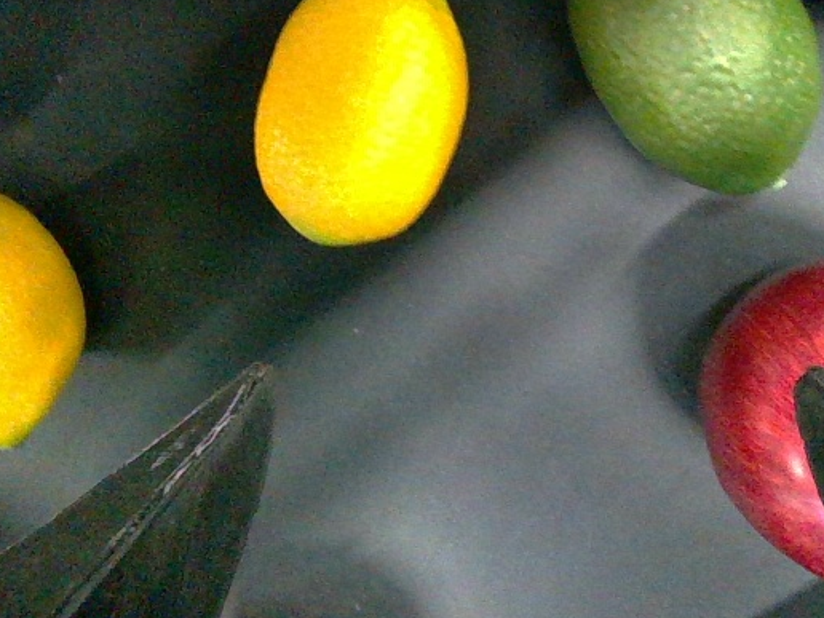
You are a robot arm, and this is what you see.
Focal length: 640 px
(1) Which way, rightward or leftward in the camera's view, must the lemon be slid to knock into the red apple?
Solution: Rightward
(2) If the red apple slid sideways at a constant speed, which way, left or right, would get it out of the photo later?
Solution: Left
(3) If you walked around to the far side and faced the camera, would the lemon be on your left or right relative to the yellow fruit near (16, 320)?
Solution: Left
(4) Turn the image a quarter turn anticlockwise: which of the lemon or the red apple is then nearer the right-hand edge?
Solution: The red apple
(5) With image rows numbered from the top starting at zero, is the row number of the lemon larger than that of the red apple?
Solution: No
